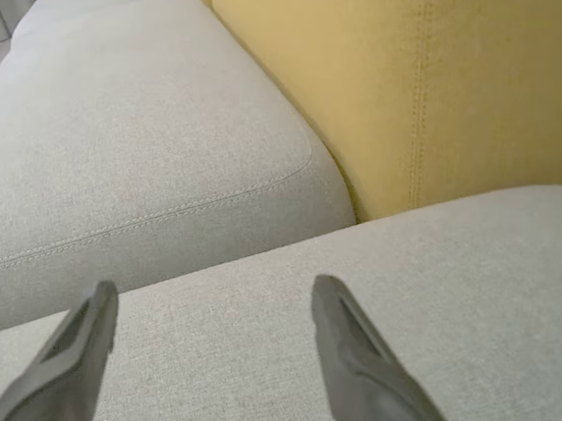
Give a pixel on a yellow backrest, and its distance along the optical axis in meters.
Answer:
[463, 9], 0.418 meters

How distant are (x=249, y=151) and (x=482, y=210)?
0.264 metres

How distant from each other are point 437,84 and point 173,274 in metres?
0.312

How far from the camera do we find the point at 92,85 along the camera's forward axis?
0.766 meters

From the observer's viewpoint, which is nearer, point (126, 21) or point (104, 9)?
point (126, 21)

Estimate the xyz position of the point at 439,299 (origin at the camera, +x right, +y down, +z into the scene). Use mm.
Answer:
(93, 54, 302)

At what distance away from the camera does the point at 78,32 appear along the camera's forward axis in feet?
3.600

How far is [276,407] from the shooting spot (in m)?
0.245

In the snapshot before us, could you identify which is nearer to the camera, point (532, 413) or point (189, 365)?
point (532, 413)

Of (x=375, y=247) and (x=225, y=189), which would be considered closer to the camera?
(x=375, y=247)

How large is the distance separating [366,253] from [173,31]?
0.780 meters

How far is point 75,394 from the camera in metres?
0.077

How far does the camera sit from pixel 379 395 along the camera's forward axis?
7.8 centimetres

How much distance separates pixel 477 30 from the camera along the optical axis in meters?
0.427

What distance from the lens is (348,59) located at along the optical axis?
0.534m

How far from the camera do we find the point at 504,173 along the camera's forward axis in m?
0.506

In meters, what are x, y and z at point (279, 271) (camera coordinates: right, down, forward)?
(-0.001, 0.044, 0.347)

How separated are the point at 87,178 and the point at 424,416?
53.4 cm
